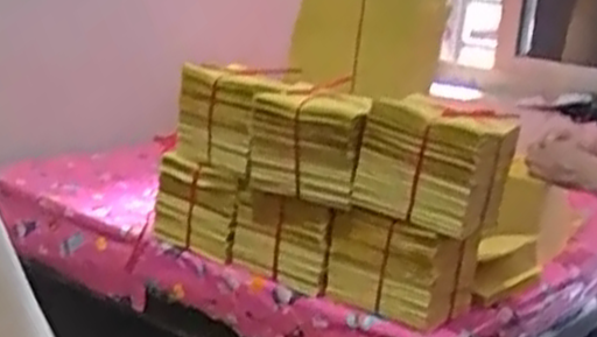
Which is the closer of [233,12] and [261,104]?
[261,104]

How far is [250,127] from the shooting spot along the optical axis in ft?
4.341

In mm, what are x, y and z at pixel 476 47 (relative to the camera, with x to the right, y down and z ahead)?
(455, -310, 2350)

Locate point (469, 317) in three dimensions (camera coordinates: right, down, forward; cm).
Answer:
(25.1, 22.0, 135.7)

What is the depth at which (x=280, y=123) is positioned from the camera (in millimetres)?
1279

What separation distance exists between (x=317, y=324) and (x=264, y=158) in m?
0.251

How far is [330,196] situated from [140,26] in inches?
41.55

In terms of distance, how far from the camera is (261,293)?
1.367 metres

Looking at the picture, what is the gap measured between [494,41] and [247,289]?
3.905 ft

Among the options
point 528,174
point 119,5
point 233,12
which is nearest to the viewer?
point 528,174

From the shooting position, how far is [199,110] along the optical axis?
1.405 meters

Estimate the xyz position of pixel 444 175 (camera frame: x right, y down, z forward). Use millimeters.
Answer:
(182, 9, 1145)

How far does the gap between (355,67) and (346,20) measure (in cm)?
9.0

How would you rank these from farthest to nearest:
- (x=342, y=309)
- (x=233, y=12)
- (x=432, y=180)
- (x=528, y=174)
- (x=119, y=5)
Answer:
(x=119, y=5) → (x=233, y=12) → (x=528, y=174) → (x=342, y=309) → (x=432, y=180)

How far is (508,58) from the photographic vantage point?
233.8 cm

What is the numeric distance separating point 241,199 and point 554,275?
1.811 ft

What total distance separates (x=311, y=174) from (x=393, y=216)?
13.2 centimetres

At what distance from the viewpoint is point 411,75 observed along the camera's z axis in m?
1.581

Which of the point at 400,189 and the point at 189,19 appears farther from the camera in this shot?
the point at 189,19

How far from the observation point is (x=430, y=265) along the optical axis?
1184 millimetres

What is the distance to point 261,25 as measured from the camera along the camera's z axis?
1871 mm

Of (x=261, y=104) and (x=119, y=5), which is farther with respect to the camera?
(x=119, y=5)

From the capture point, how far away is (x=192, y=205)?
144.3 centimetres
